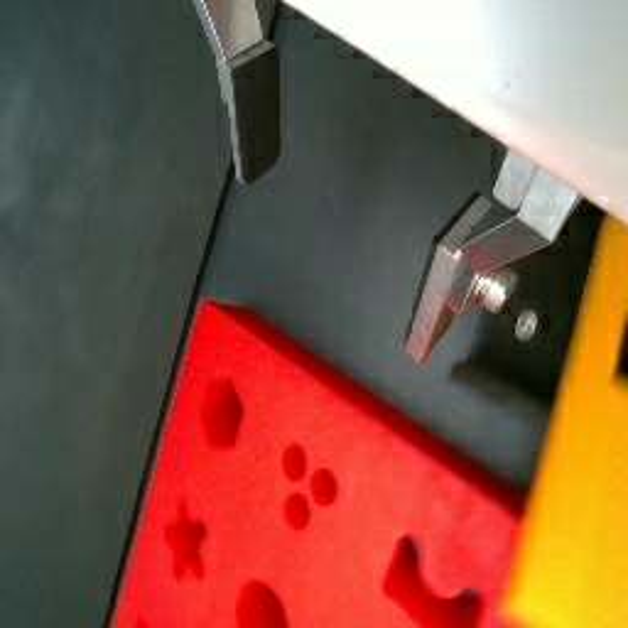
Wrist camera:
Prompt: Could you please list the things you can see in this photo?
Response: There are two metal gripper fingers, a board with shaped holes, part of a yellow-orange object, a pale smooth surface at the top and a dark surface underneath.

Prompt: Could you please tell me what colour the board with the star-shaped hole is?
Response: The board with the star-shaped hole is red.

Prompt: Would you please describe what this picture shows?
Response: The picture shows a robot gripper's two metal fingers above a dark surface, near a red board with holes of various shapes and a yellow-orange object at the right edge.

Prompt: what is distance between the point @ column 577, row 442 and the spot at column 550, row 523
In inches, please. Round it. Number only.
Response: 1

